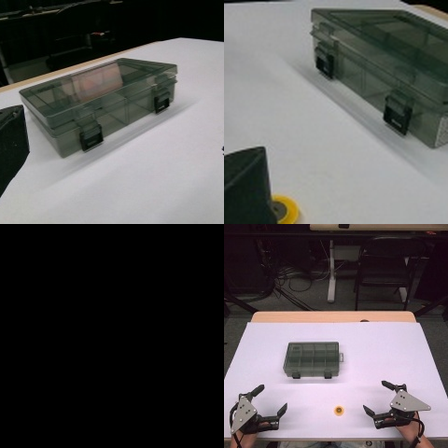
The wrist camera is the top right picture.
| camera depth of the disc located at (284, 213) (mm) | 207 |
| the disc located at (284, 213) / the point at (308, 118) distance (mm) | 113 |
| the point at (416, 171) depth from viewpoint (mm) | 248 |
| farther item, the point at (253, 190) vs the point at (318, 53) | point at (318, 53) |
